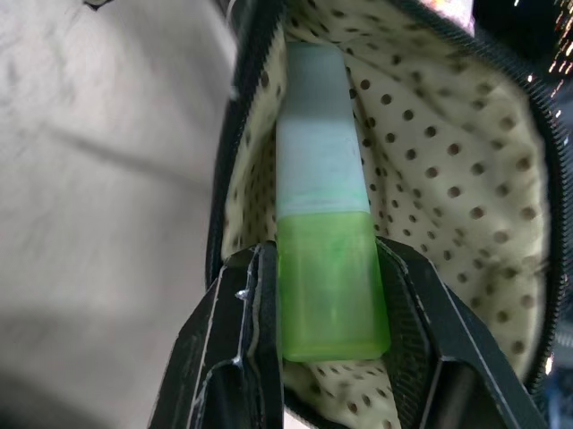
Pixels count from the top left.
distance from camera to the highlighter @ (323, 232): 89mm
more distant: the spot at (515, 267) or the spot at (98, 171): the spot at (98, 171)
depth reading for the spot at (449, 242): 108mm
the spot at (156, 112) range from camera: 169mm
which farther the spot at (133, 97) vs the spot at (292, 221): the spot at (133, 97)
